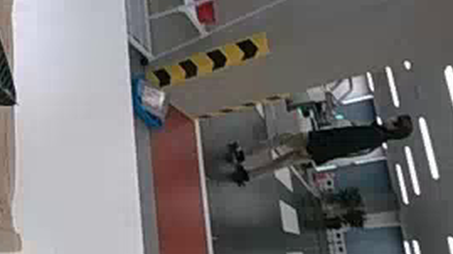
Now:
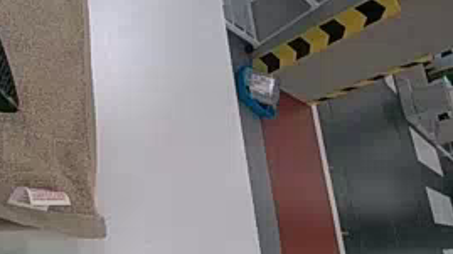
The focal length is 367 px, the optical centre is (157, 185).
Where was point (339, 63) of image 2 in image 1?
[220, 87]
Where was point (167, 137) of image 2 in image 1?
[75, 160]
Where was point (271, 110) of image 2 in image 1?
[160, 121]
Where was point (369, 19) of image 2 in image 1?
[246, 55]
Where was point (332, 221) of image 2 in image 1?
[204, 227]
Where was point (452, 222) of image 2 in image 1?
[295, 230]
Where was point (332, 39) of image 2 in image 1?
[216, 66]
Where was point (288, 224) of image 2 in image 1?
[167, 228]
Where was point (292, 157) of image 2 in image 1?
[174, 166]
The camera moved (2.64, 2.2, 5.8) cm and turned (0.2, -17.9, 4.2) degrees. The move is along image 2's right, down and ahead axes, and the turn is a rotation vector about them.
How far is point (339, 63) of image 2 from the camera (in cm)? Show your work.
Same point in image 1: (220, 87)
Lens distortion: small
Without the rotation = (220, 87) rotated by (-0.2, 17.9, -4.2) degrees = (340, 68)
Shift in y = 68 - 63 = 5 px, too small to triangulate
Depth ≈ 222.5 cm
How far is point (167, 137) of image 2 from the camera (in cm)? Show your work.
Same point in image 1: (75, 160)
Lens distortion: small
Without the rotation = (75, 160) rotated by (-0.2, 17.9, -4.2) degrees = (189, 164)
Shift in y = 164 - 137 = 27 px
Pixels from centre = 164 - 185 = -21 px
Depth = (focal length · move down - pixels from centre · move ahead) / shift = (367 · 2.2 - (-21) · 5.8) / 27 = (807.4 - (-121.8)) / 27 = 929.2 / 27 = 34.4 cm
